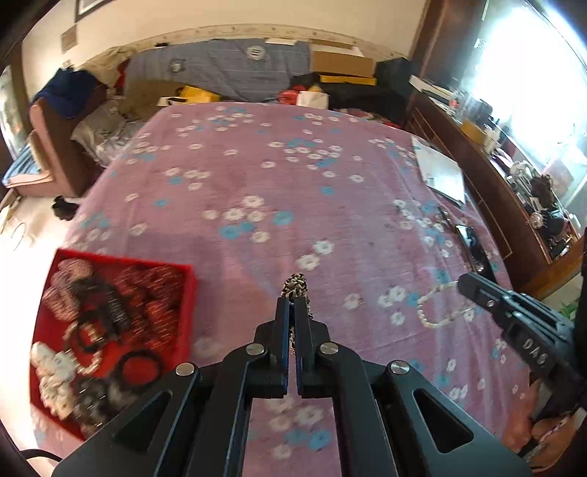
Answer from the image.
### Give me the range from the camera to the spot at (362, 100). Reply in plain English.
Along the camera's viewing axis, the spot at (362, 100) is 39.9 inches out.

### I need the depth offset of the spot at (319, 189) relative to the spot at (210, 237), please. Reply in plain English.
The extra depth of the spot at (319, 189) over the spot at (210, 237) is 3.2 inches.

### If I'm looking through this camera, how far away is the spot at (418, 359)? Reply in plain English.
Seen from the camera, the spot at (418, 359) lies at a depth of 9.0 inches.

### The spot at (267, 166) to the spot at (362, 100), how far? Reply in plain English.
The real-world distance between the spot at (267, 166) and the spot at (362, 100) is approximately 39.6 inches.

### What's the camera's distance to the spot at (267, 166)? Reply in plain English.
In this image, the depth of the spot at (267, 166) is roughly 15.1 inches.

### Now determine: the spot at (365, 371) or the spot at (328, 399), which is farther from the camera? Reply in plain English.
When the spot at (365, 371) and the spot at (328, 399) are compared by camera distance, the farther is the spot at (328, 399).

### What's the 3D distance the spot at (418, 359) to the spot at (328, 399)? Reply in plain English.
distance from the spot at (418, 359) to the spot at (328, 399) is roughly 5.0 inches

